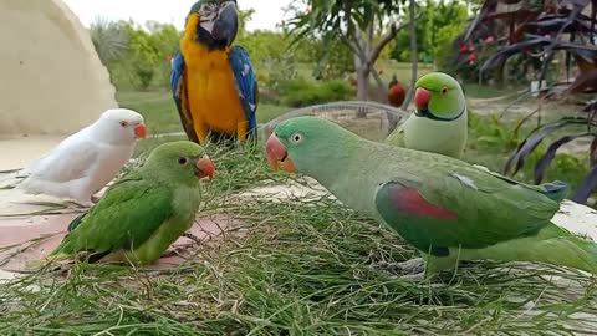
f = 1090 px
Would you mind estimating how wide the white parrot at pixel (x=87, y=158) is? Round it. Approx. 7cm.
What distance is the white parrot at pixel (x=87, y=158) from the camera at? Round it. Approx. 127cm.
